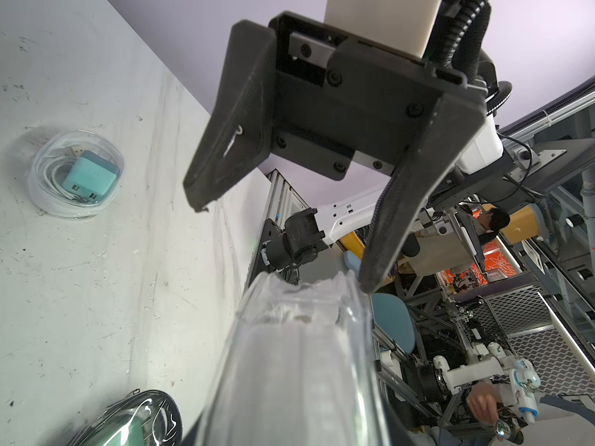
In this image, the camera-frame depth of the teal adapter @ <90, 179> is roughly 11.7 in.
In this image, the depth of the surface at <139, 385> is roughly 11.0 in.
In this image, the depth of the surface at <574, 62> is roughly 22.1 in.
